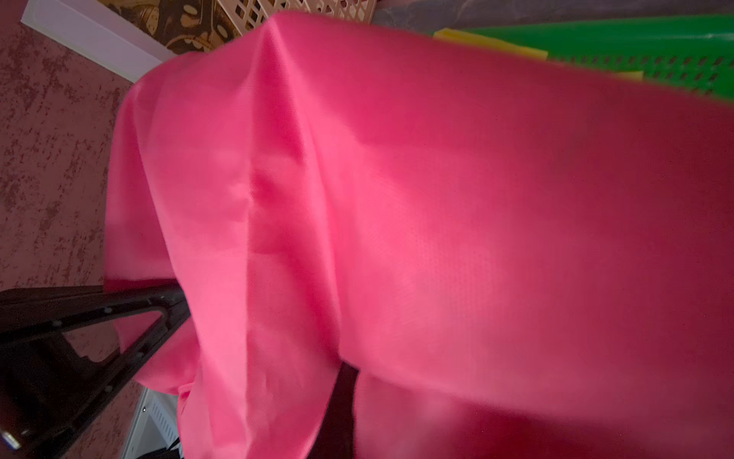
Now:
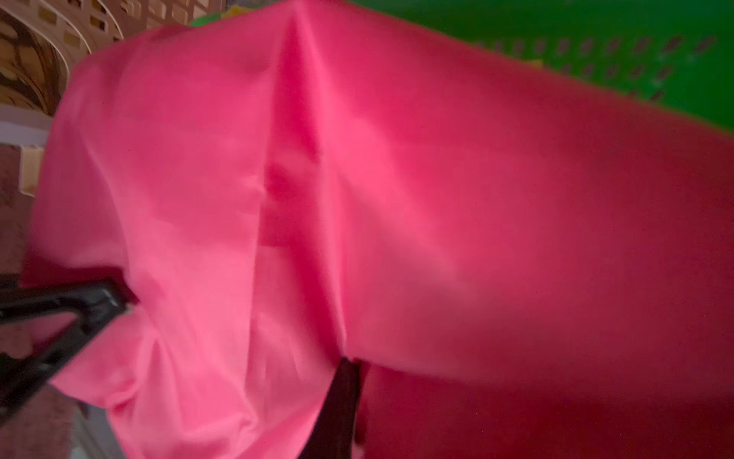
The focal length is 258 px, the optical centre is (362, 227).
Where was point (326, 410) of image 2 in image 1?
on the gripper
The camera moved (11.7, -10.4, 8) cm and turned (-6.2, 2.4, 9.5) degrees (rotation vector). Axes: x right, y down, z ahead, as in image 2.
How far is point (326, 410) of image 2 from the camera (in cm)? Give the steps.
Match in image 1: it moves with the camera, so can't triangulate
Depth by eye ~ 6.8 cm
